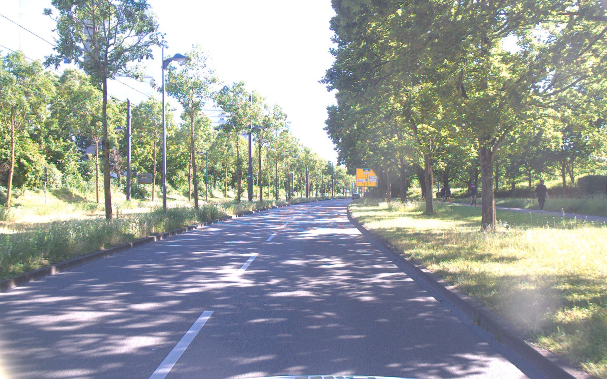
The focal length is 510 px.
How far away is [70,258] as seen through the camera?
10.0 m

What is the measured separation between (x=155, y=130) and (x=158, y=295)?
39.1 m

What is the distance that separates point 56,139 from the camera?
215 feet

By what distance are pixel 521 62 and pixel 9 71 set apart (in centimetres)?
2418

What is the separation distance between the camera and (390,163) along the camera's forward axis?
41577mm

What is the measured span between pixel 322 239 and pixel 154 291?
8.37 m

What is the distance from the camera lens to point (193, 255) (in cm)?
1181

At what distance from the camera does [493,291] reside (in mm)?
6737

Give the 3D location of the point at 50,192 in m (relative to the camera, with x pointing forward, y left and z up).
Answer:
(50.52, 25.53, -0.61)

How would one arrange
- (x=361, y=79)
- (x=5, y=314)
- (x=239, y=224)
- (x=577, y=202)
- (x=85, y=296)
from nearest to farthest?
(x=5, y=314)
(x=85, y=296)
(x=361, y=79)
(x=239, y=224)
(x=577, y=202)

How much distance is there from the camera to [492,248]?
1149 centimetres

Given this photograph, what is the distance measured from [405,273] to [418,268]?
26 cm

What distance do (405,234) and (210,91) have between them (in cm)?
1427

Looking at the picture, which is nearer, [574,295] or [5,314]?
[5,314]

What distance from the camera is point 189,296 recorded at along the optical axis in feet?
24.2

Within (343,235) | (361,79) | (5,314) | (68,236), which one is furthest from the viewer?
(361,79)

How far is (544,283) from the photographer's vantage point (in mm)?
7292

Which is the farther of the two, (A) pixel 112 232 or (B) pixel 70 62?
(B) pixel 70 62

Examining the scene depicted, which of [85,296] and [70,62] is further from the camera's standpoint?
[70,62]

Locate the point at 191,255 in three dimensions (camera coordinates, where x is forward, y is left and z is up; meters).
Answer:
(11.90, 2.73, -1.53)

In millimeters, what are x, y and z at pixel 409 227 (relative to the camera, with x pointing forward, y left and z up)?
(18188, -3618, -1401)

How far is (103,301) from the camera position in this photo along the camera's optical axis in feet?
22.6

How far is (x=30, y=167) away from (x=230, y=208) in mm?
27441
